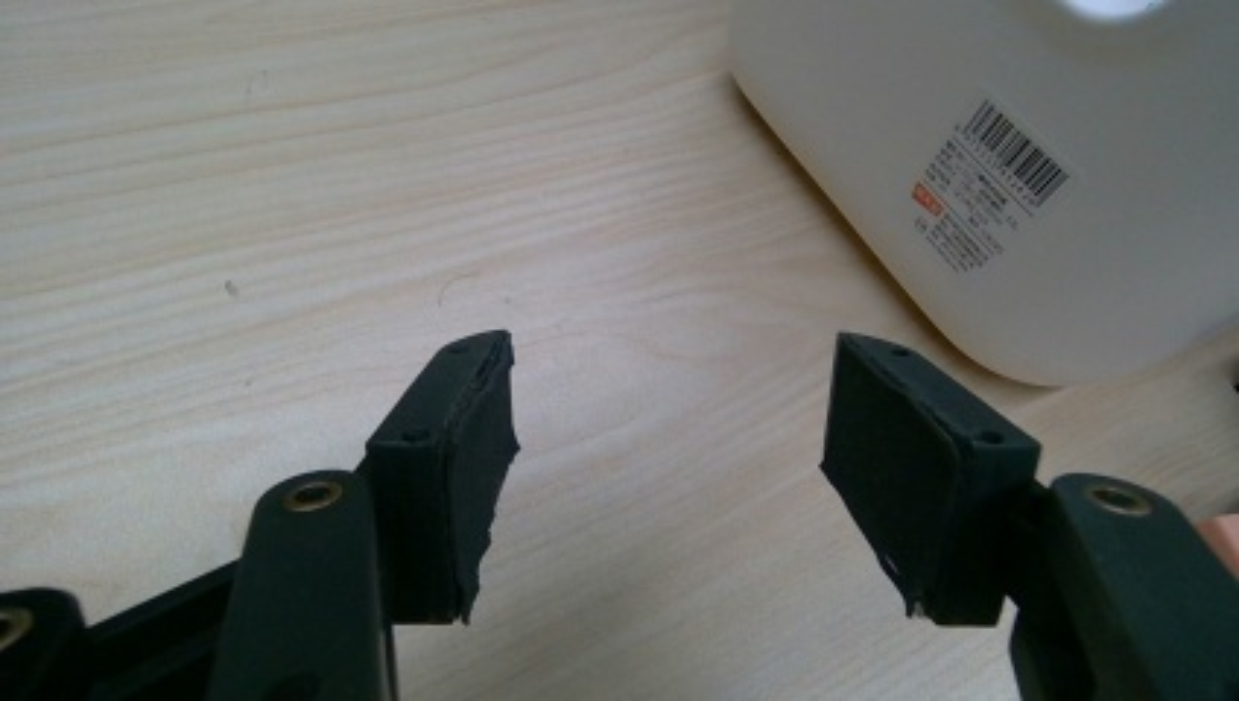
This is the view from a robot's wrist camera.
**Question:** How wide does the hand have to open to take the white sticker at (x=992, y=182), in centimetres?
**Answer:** 3.4

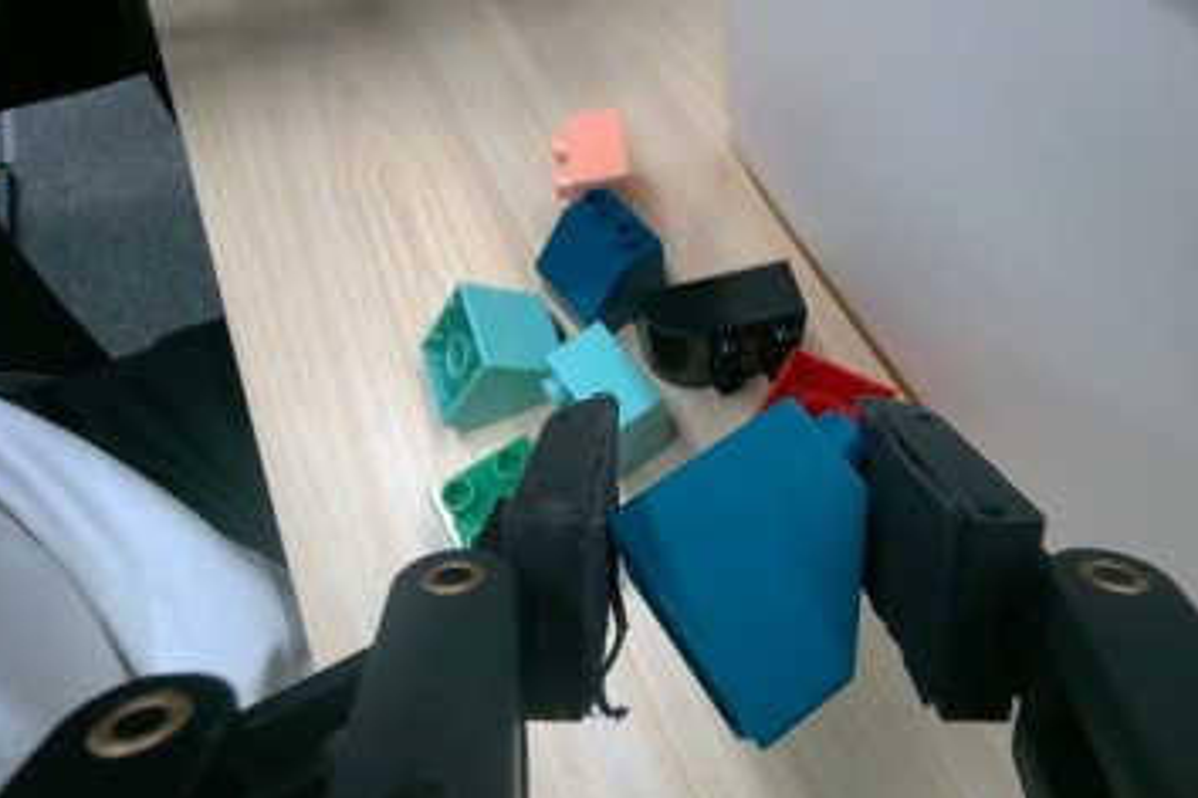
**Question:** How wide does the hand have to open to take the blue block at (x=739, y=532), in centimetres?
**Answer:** 2.8

